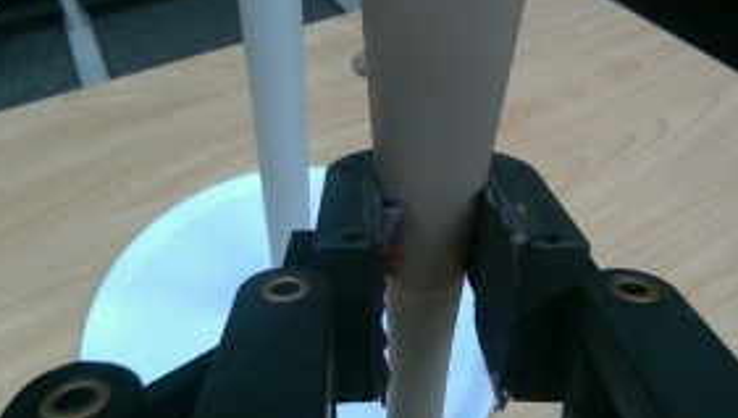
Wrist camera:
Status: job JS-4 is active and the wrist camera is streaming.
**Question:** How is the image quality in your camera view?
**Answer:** The image is rather soft and low in resolution, with the white round surface looking very bright.

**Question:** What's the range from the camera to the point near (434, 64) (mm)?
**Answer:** about 74 millimeters

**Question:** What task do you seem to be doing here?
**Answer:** Gripping an upright cylindrical object

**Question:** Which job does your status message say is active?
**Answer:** The active job is JS-4.

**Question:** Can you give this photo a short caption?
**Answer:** Gripper holding a beige cylinder

